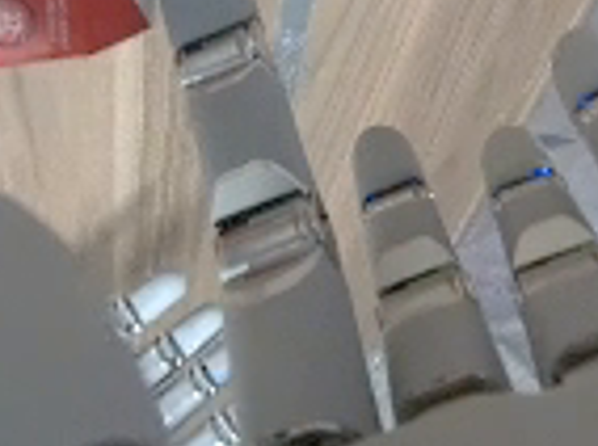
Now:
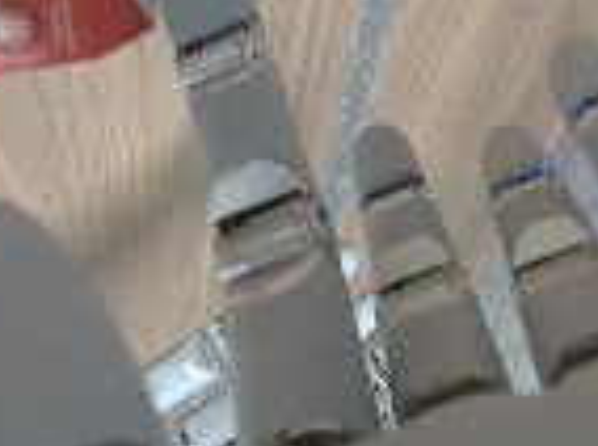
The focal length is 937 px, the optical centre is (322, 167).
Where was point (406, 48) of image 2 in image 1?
[317, 117]
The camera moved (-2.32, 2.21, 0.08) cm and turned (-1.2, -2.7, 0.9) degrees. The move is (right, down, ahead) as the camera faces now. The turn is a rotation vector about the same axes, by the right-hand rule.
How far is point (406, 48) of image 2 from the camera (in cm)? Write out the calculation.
In image 1: (317, 117)
Lens distortion: small, but non-square pixels can throw off triangulation
Depth ≈ 47.7 cm
